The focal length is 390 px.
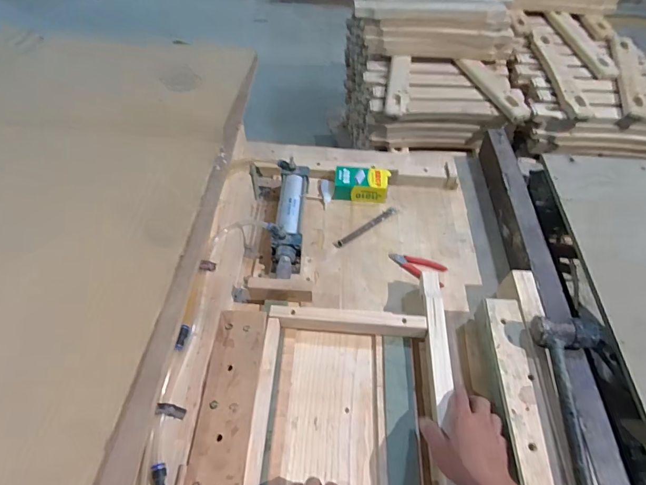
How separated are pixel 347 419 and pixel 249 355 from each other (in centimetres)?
18.7

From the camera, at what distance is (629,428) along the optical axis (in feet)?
2.051

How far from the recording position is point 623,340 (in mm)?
586

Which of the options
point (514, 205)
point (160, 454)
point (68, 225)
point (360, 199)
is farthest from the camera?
point (360, 199)

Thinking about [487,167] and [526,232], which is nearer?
[526,232]

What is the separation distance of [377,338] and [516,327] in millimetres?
234

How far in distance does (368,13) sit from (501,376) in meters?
1.151

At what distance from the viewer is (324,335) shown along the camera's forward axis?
702 millimetres

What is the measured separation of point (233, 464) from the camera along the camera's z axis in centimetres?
53.1

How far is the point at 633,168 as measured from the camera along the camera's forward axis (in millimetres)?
816

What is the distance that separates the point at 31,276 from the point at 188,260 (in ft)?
0.830

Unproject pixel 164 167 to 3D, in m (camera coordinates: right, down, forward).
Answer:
(-0.318, -0.150, 0.778)

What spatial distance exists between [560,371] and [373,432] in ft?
0.975

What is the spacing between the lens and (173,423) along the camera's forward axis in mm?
542

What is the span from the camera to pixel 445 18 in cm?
123.1

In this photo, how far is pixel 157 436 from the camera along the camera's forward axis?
530mm

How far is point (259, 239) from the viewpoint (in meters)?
0.842

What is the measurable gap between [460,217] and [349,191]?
26.4 centimetres

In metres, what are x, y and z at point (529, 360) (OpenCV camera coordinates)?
(0.333, 0.189, 0.619)

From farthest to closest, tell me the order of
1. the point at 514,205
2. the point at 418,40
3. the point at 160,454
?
the point at 418,40 > the point at 514,205 > the point at 160,454

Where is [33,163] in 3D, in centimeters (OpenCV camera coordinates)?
(-54.6, -14.8, 73.5)

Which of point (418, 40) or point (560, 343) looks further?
point (418, 40)
